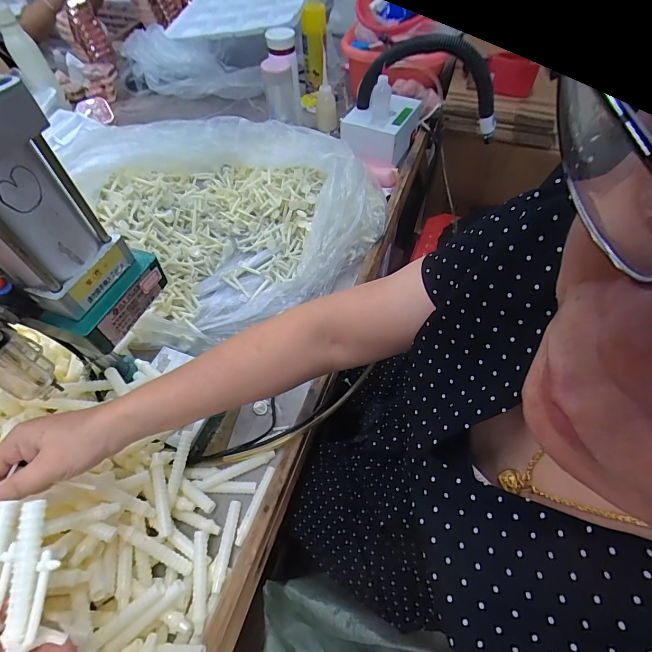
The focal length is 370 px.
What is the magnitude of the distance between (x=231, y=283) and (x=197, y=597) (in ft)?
1.49

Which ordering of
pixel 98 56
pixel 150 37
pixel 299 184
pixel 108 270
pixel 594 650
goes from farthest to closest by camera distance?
pixel 98 56 > pixel 150 37 > pixel 299 184 > pixel 108 270 > pixel 594 650

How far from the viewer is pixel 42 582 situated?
0.800ft

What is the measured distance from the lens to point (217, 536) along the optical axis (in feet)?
1.46

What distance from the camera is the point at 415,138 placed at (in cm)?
81.5

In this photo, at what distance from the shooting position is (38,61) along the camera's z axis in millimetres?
976

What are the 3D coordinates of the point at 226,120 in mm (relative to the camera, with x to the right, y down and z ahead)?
(-198, -410, 733)

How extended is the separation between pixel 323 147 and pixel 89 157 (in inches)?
15.97

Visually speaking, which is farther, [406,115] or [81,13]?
[81,13]

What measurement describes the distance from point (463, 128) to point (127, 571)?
98.8 centimetres

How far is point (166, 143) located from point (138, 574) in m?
0.72

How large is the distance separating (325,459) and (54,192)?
492 mm

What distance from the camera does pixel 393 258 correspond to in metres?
1.13

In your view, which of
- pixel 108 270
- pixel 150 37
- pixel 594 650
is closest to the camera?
pixel 594 650

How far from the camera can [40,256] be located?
260 mm

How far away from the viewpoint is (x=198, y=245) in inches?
27.11

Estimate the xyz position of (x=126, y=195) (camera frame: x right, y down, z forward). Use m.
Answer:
(-0.351, -0.230, 0.647)

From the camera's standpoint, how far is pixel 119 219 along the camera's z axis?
2.029ft

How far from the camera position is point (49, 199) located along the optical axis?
0.25 meters

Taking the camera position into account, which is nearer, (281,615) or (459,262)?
(459,262)

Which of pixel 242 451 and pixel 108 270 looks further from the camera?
pixel 242 451

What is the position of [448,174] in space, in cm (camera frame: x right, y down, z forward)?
(29.4, -36.3, 87.9)

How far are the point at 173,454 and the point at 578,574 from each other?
1.387 feet
